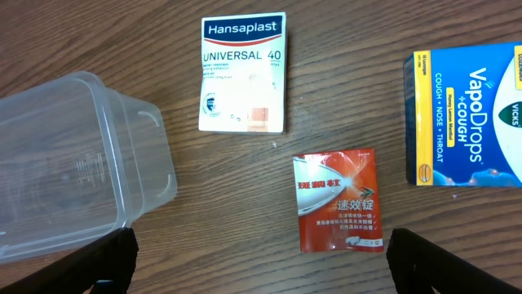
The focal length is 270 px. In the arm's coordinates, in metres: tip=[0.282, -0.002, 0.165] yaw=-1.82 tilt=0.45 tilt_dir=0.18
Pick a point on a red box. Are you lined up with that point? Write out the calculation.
Red box: at (339, 200)
Spot straight below the gripper: (291, 182)
Gap right in the picture ~ 0.041 m
Gap up in the picture ~ -0.014 m
Picture right, in the arm's axes = (cos(yaw), sin(yaw)) = (cos(-1.82), sin(-1.82)) = (-0.247, -0.969)
Picture up, in the arm's axes = (-sin(yaw), cos(yaw)) = (0.969, -0.247)
Move = gap right * picture right + gap up * picture up = 0.041 * (-0.247, -0.969) + (-0.014) * (0.969, -0.247) = (-0.024, -0.036) m
Target = tip + move = (0.282, -0.002) + (-0.024, -0.036) = (0.258, -0.038) m
Length of the move = sqrt((-0.024)**2 + (-0.036)**2) = 0.043 m
Lined up (within 0.02 m)? 0.043 >= 0.02, so no
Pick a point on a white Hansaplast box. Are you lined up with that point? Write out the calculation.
White Hansaplast box: at (243, 72)
Spot straight below the gripper: (291, 182)
Gap right in the picture ~ -0.043 m
Gap up in the picture ~ 0.097 m
Picture right, in the arm's axes = (cos(yaw), sin(yaw)) = (cos(-1.82), sin(-1.82)) = (-0.247, -0.969)
Picture up, in the arm's axes = (-sin(yaw), cos(yaw)) = (0.969, -0.247)
Move = gap right * picture right + gap up * picture up = -0.043 * (-0.247, -0.969) + 0.097 * (0.969, -0.247) = (0.105, 0.018) m
Target = tip + move = (0.282, -0.002) + (0.105, 0.018) = (0.387, 0.016) m
Length of the move = sqrt(0.105**2 + 0.018**2) = 0.107 m
Lined up (within 0.02 m)? 0.107 >= 0.02, so no
